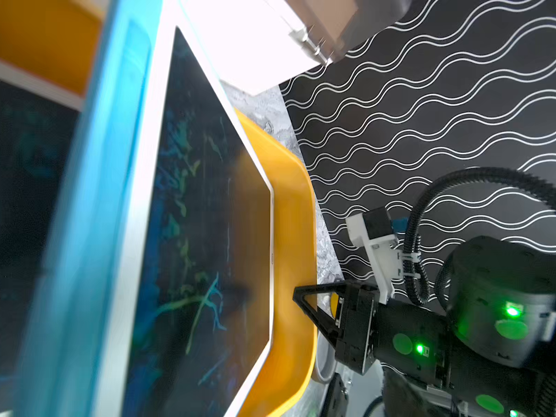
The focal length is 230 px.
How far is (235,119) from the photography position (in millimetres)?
175

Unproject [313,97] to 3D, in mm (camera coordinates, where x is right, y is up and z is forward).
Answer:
(68, 199, 439)

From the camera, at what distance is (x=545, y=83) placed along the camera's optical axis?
293 mm

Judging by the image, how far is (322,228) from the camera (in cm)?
50.7

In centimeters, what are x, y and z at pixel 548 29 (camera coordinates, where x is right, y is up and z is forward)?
(32.4, 20.1, 27.3)

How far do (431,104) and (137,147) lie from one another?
1.393 feet

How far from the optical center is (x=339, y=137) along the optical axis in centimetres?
45.0

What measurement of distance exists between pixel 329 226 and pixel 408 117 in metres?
0.26

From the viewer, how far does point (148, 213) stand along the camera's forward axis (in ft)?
0.26

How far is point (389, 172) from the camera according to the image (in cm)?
43.3

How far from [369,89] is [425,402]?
0.41 m

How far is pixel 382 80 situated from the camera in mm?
376

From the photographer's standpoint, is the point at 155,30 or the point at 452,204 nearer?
the point at 155,30

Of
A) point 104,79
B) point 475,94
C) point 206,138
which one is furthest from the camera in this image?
point 475,94

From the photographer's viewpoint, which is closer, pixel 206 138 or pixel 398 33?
pixel 206 138

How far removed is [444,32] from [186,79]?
390 millimetres

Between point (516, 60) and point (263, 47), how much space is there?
0.34m

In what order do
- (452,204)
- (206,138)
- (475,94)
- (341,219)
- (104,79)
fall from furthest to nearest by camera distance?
(341,219) → (452,204) → (475,94) → (206,138) → (104,79)

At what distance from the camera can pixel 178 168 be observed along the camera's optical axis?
0.10 meters

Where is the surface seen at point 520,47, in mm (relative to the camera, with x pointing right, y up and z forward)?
(308, 192, 290)

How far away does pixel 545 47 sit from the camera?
0.28 m

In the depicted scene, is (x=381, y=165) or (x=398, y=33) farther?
(x=381, y=165)

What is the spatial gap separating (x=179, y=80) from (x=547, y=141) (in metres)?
0.46
